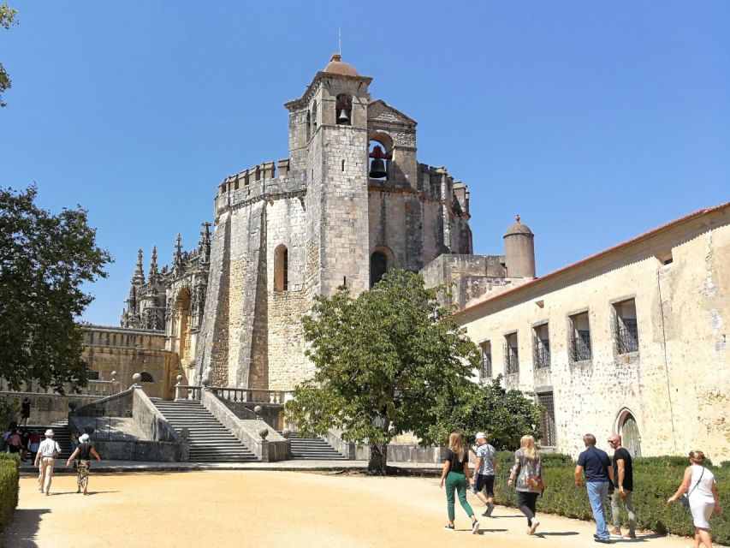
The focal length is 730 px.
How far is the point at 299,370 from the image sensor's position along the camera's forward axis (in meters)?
33.8

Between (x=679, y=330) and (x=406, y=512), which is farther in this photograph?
(x=679, y=330)

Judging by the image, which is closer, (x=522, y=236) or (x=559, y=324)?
(x=559, y=324)

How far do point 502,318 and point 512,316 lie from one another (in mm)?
587

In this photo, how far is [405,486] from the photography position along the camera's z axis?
16.8 m

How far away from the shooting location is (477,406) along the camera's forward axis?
18.3m

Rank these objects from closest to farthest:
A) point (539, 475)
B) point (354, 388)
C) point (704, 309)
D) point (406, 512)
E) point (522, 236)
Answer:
point (539, 475)
point (406, 512)
point (704, 309)
point (354, 388)
point (522, 236)

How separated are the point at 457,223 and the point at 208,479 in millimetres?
23653

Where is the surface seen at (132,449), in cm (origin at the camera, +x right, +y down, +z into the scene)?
(-723, 546, 2261)

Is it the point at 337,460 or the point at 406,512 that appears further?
the point at 337,460

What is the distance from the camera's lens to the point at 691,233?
16.0 meters

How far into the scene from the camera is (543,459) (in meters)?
14.8

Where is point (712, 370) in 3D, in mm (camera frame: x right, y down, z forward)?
(7250, 2009, 15188)

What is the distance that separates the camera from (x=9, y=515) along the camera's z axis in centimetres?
975

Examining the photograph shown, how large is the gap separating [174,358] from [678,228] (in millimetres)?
32647

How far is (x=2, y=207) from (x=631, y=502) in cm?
1742

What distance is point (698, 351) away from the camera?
51.1ft

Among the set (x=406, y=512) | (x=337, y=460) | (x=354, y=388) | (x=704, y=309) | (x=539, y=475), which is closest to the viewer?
(x=539, y=475)

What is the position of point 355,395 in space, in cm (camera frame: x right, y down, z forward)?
(-27, 343, 2059)

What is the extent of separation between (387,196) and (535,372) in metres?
15.5

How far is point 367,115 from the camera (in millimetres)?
35406

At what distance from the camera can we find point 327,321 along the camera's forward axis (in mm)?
21391

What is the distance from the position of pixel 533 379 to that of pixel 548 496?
963cm
